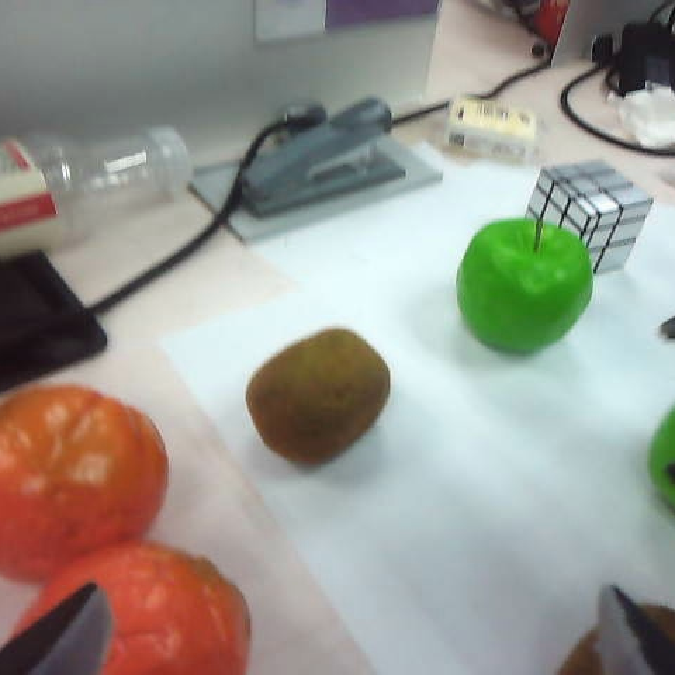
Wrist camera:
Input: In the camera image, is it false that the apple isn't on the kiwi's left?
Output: No.
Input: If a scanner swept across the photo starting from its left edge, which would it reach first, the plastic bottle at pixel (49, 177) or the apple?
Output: The plastic bottle.
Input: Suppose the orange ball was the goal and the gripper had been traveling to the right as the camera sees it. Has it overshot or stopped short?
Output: Overshot.
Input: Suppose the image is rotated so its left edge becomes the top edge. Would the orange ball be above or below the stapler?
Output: Above.
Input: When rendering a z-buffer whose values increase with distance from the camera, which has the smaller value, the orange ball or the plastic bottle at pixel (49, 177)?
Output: The orange ball.
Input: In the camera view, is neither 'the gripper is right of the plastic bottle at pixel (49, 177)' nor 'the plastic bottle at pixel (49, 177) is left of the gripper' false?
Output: Yes.
